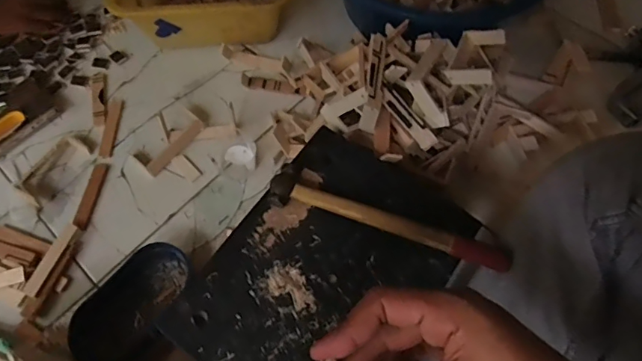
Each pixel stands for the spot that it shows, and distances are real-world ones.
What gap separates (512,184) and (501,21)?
0.305 m

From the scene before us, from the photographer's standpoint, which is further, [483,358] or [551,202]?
[551,202]

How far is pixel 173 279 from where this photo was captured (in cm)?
60.5

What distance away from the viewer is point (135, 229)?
641mm

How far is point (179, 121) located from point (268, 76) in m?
0.151

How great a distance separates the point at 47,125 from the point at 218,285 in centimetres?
42.4

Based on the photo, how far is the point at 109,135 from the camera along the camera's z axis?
69.7 cm

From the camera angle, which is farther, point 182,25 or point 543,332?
point 182,25

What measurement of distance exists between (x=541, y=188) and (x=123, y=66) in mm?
617

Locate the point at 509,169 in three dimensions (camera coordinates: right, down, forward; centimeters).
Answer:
(25.7, -1.7, 68.1)

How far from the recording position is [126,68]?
741mm

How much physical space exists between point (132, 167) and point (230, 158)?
14.1 centimetres

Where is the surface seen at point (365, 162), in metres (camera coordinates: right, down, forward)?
(0.048, -0.021, 0.544)

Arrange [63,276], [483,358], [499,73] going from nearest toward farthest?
[483,358] → [63,276] → [499,73]

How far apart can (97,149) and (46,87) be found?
0.147 meters

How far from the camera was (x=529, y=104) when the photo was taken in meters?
0.730

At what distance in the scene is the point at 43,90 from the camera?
720mm

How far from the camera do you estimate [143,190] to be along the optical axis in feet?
2.167

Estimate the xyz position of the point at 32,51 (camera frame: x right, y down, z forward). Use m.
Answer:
(-0.469, -0.210, 0.747)

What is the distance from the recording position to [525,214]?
472 mm

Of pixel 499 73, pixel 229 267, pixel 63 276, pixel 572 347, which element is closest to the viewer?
pixel 572 347

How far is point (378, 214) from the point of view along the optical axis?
49.1 cm

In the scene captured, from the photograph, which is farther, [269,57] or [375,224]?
[269,57]
